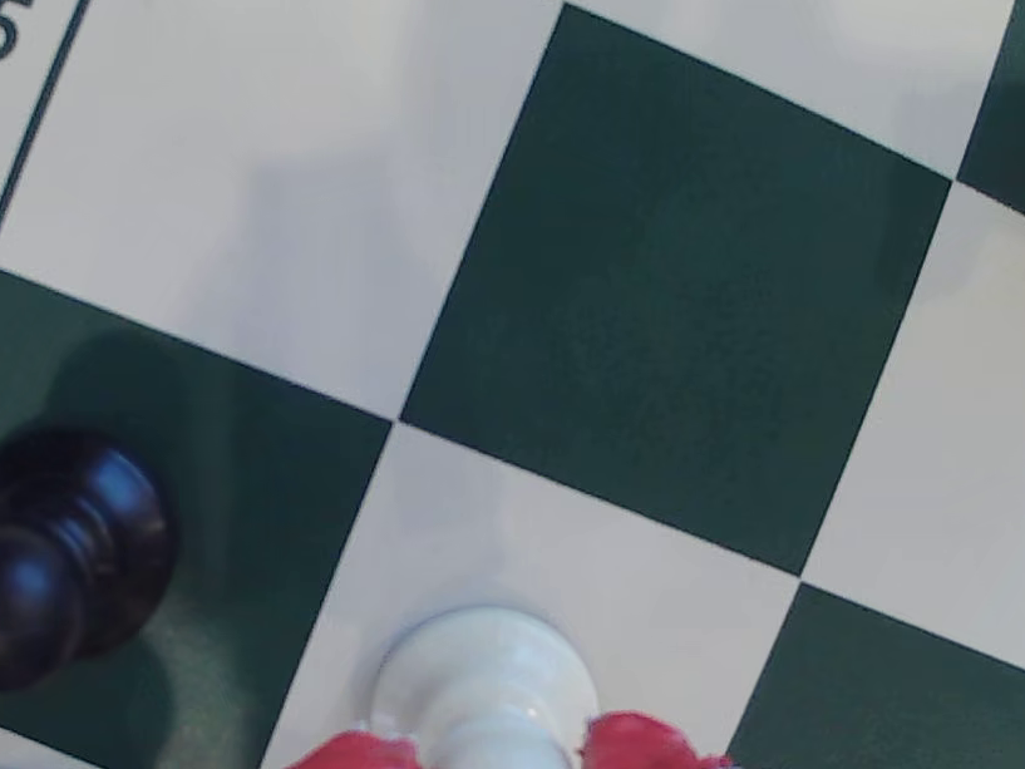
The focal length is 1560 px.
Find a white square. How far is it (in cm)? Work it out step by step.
Location: (300, 67)
Edge pixels: (72, 49), (477, 210)
Span in pixels = √((477 - 72)² + (210 - 49)²) = 436 px
Physical span ≈ 3.6 cm
Distance = focal length × physical span / span in pixels = 1560 × 3.6 / 436 = 12.9 cm
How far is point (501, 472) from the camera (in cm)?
12.8
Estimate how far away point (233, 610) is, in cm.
12.8
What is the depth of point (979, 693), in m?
0.133
